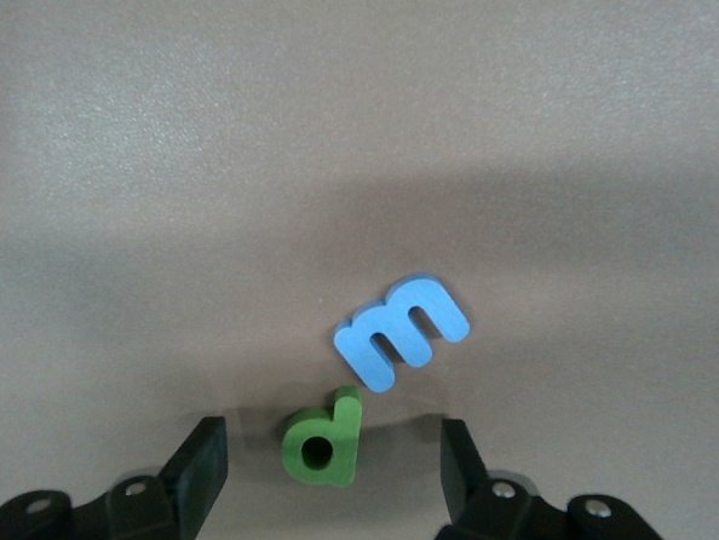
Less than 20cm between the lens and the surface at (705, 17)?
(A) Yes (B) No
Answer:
A
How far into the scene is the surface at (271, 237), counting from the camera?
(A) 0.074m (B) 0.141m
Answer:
B
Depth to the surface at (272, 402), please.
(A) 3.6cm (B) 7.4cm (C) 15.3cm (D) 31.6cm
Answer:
C
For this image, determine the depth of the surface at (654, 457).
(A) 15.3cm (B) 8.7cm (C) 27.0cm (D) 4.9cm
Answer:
A
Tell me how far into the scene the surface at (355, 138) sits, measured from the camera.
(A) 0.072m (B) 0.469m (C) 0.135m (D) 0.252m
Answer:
C
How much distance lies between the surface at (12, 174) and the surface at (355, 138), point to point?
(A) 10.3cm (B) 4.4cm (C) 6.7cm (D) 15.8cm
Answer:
A
